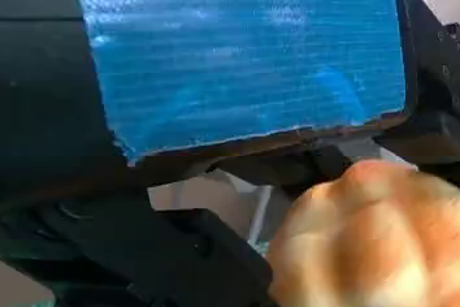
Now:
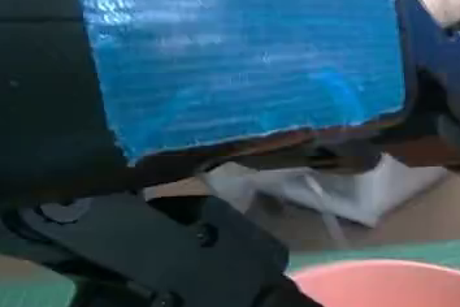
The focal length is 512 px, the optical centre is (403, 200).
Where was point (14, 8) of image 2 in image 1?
on the gripper
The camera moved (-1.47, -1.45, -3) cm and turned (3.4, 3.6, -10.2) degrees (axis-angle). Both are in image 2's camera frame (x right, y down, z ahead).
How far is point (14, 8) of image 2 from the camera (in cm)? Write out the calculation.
Same point in image 1: it moves with the camera, so can't triangulate
Estimated depth ≈ 4.7 cm
